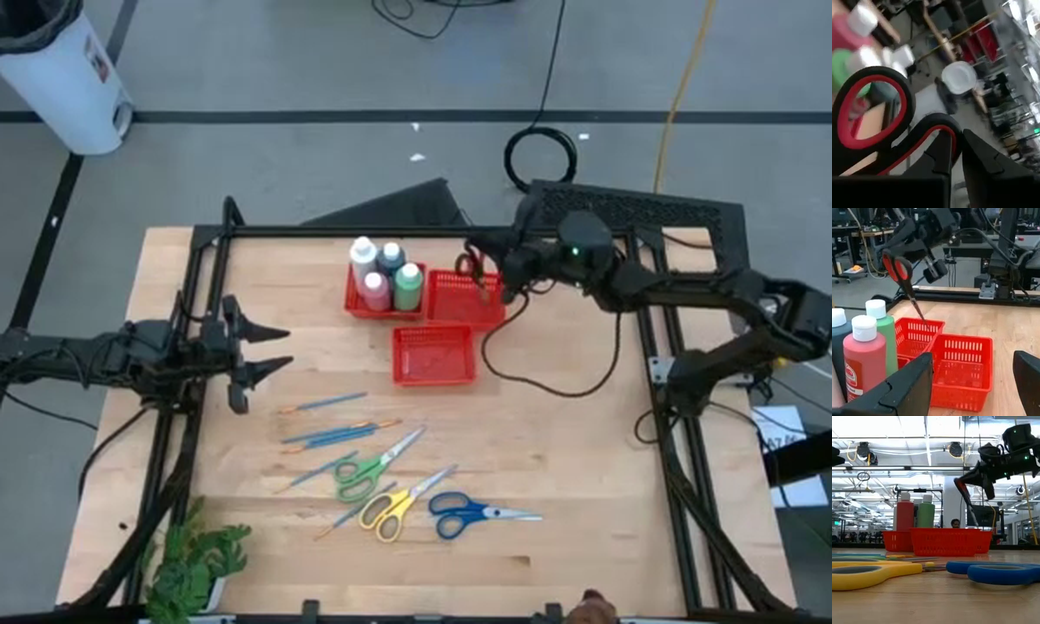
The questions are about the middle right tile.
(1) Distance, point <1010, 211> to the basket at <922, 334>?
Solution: ~43.6 centimeters.
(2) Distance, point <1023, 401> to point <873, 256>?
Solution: ~451.8 centimeters.
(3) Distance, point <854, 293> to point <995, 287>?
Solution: ~322.0 centimeters.
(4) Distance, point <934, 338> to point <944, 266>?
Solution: ~14.3 centimeters.
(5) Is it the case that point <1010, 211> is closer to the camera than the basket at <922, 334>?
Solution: No.
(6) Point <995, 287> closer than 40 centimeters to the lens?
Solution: No.
